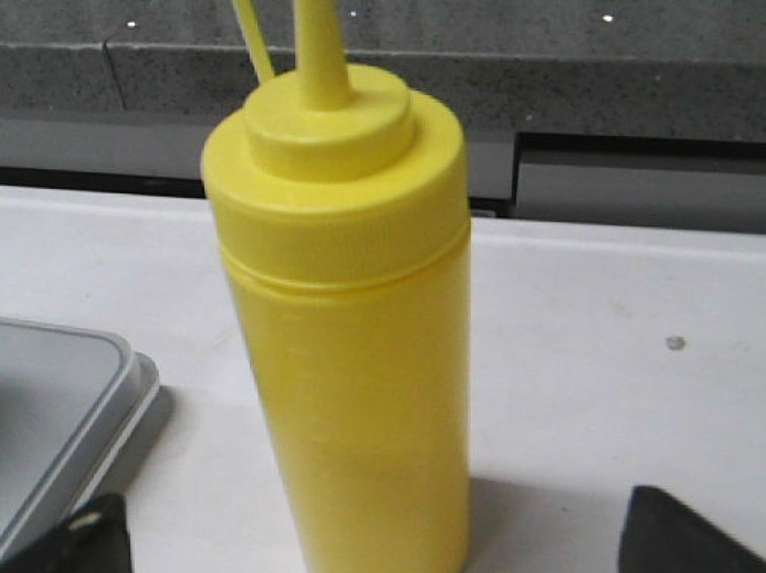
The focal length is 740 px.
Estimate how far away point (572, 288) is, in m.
0.38
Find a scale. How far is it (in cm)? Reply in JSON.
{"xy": [53, 396], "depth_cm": 29.6}
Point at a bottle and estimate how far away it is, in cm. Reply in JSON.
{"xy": [336, 171], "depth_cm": 15.4}
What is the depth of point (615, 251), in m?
0.40
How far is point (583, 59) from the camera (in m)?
0.35
